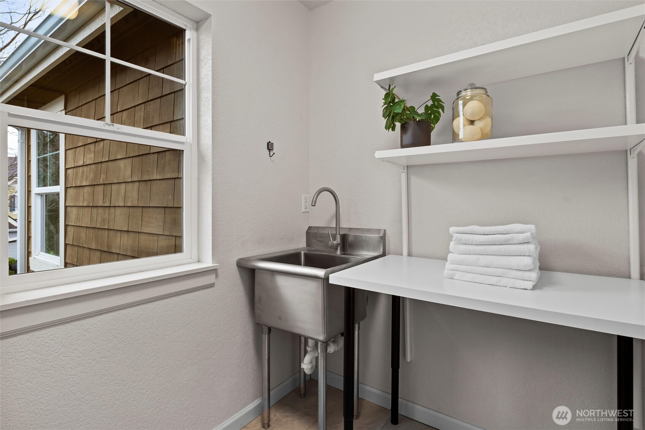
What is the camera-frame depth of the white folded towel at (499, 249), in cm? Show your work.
Edges: (449, 248), (539, 249)
Real size across the view ≈ 30.8 cm
Apparent size = √((539 - 449)² + (249 - 248)²) = 90 px
Focal length ≈ 330 px
Distance = focal length × real size / apparent size = 330 × 30.8 / 90 = 112.9 cm
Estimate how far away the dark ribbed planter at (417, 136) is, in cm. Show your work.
Edges: (400, 134), (431, 134)
Real size across the view ≈ 13.4 cm
Apparent size = 431 - 400 = 31 px
Distance = focal length × real size / apparent size = 330 × 13.4 / 31 = 142.6 cm
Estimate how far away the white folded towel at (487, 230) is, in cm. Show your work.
Edges: (449, 229), (535, 228)
Real size across the view ≈ 30.1 cm
Apparent size = √((535 - 449)² + (229 - 228)²) = 86 px
Distance = focal length × real size / apparent size = 330 × 30.1 / 86 = 115.5 cm
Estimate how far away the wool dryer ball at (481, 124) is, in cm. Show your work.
Edges: (476, 119), (487, 135)
Real size across the view ≈ 7.4 cm
Apparent size = √((487 - 476)² + (135 - 119)²) = 19 px
Distance = focal length × real size / apparent size = 330 × 7.4 / 19 = 128.5 cm
